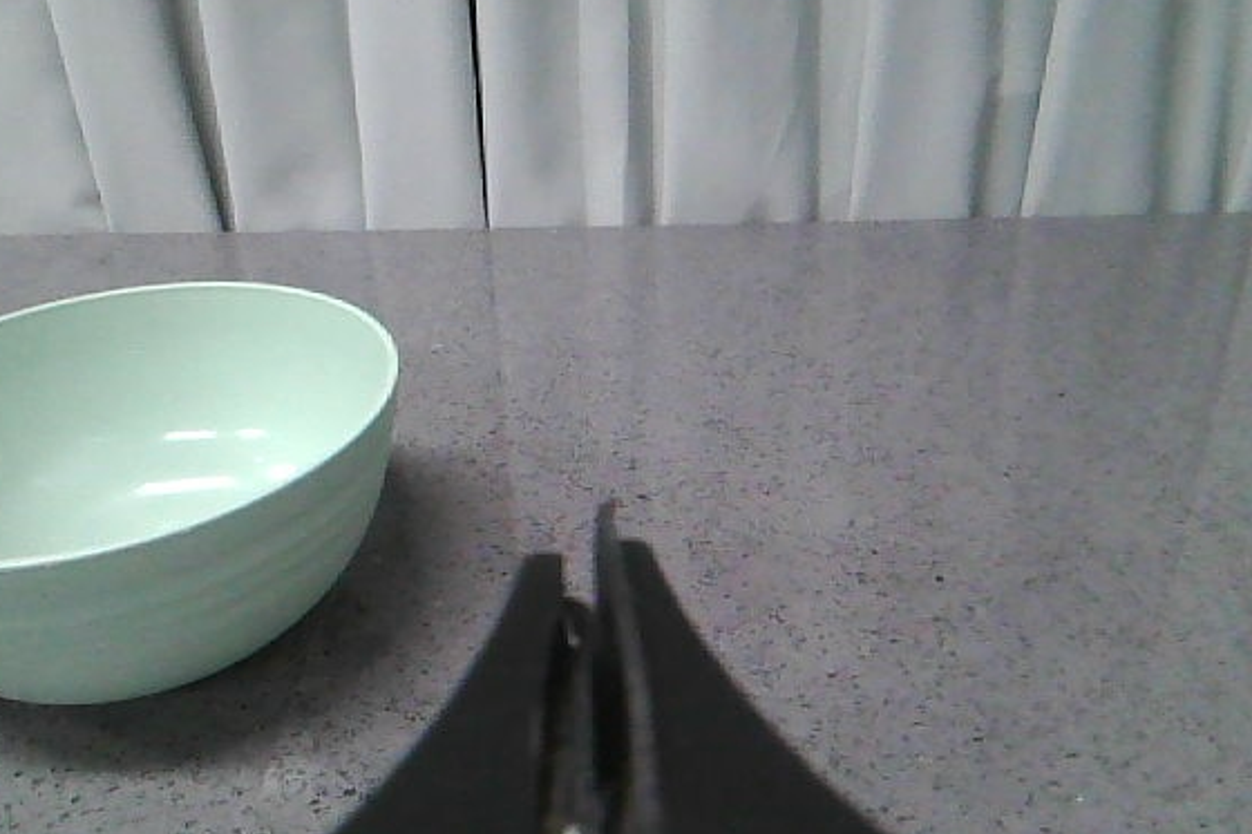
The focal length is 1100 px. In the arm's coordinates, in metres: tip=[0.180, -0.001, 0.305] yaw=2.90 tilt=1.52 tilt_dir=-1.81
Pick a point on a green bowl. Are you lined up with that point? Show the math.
Green bowl: at (130, 560)
Where the gripper would land, going straight down: below the image
Offset right in the image ≈ -0.131 m
Offset up in the image ≈ 0.159 m
Image right, in the arm's axes = (cos(yaw), sin(yaw)) = (cos(2.90), sin(2.90)) = (-0.971, 0.239)
Image up, in the arm's axes = (-sin(yaw), cos(yaw)) = (-0.239, -0.971)
Move = offset right · image right + offset up · image up = -0.131 · (-0.971, 0.239) + 0.159 · (-0.239, -0.971) = (0.089, -0.186) m
New position = tip + move = (0.180, -0.001) + (0.089, -0.186) = (0.269, -0.187) m
Distance to move = √(0.089² + (-0.186)²) = 0.206 m
Lined up (within 0.02 m)? 0.206 ≥ 0.02, so no
